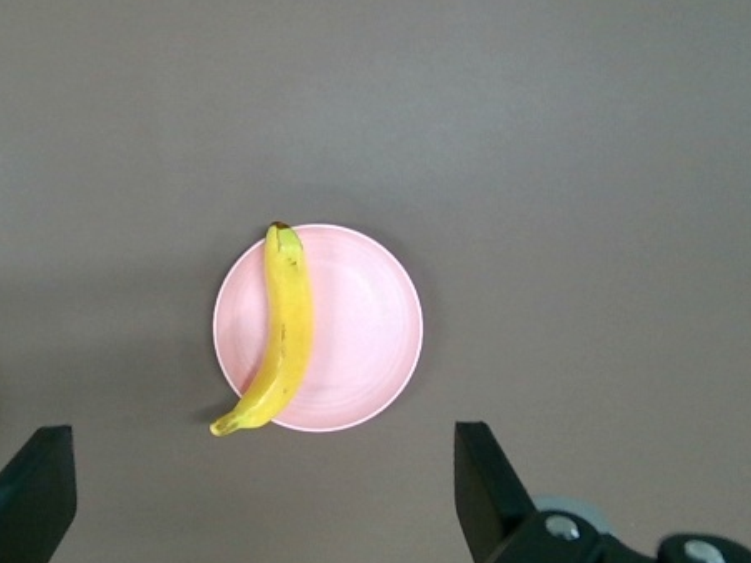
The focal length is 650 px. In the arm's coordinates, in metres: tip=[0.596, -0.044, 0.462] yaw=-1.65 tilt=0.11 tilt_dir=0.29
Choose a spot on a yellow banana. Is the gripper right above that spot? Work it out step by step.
Yellow banana: at (283, 333)
Where the gripper would land: (311, 256)
Offset right in the picture ≈ -0.025 m
Offset up in the picture ≈ -0.067 m
Picture right, in the arm's axes = (cos(yaw), sin(yaw)) = (cos(-1.65), sin(-1.65)) = (-0.079, -0.997)
Picture up, in the arm's axes = (-sin(yaw), cos(yaw)) = (0.997, -0.079)
Move = offset right * picture right + offset up * picture up = -0.025 * (-0.079, -0.997) + (-0.067) * (0.997, -0.079) = (-0.065, 0.030) m
Target = tip + move = (0.596, -0.044) + (-0.065, 0.030) = (0.531, -0.014) m
Length of the move = sqrt((-0.065)^2 + 0.030^2) = 0.072 m
Lined up (within 0.02 m)? 0.072 >= 0.02, so no
